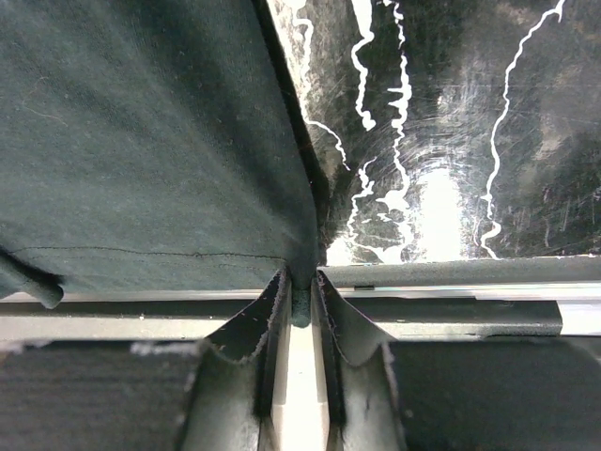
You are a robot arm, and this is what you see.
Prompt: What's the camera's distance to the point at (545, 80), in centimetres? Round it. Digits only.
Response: 9

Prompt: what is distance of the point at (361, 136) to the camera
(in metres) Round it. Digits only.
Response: 0.11

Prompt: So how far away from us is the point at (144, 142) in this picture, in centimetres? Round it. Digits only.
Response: 12

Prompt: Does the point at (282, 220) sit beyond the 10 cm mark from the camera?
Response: yes

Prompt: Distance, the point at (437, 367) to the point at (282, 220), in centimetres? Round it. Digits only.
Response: 10

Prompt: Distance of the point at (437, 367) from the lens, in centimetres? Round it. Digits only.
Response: 3

